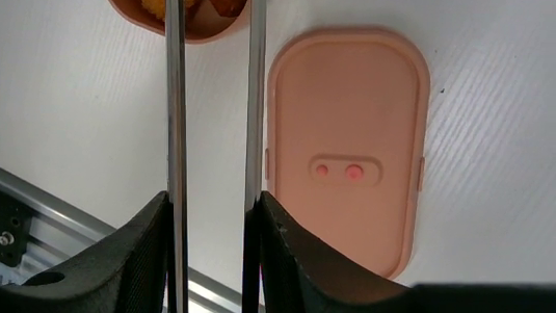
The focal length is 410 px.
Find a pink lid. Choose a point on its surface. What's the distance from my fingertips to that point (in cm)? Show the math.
Where the fingertips would meet: pixel (213, 197), depth ~ 14.9 cm
Pink lid: pixel (349, 88), depth ~ 26.4 cm
Ahead = object depth - fingertip depth = 26.4 - 14.9 = 11.5 cm
Right of the fingertips ~ 8.6 cm
Down from the fingertips ~ -5.4 cm
Straight-line distance = sqrt(ahead**2 + right**2 + down**2) = sqrt(11.5**2 + 8.6**2 + (-5.4)**2) = 15.3 cm
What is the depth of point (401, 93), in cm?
25.5
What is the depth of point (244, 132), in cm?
29.9
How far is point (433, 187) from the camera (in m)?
0.27
